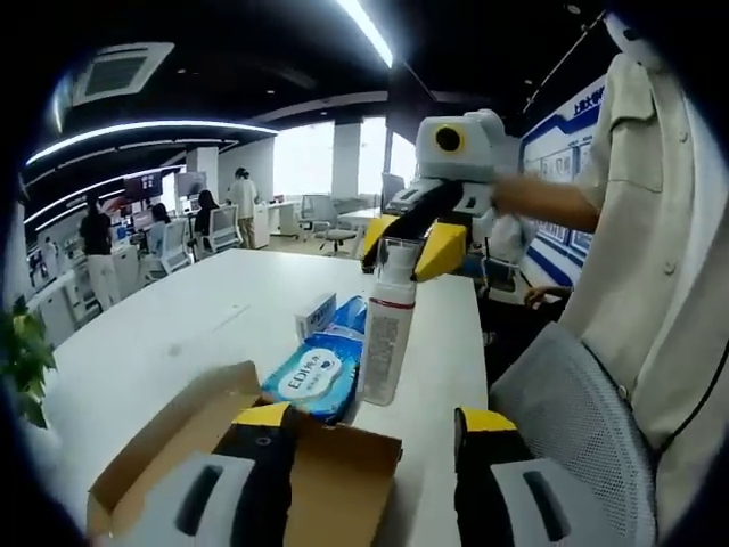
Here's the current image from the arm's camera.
Input: If the arm drove the camera straight at either of the white foam-pump bottle seen at column 391, row 308 or the blue wet-wipe pack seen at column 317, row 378 at the same speed, which would leave more time to stop before impact?
Output: the blue wet-wipe pack
Input: Under the rule 'ignore the blue wet-wipe pack unless it is the nearer of it and the white foam-pump bottle seen at column 391, row 308 to the lens', is the blue wet-wipe pack ignored?
Output: yes
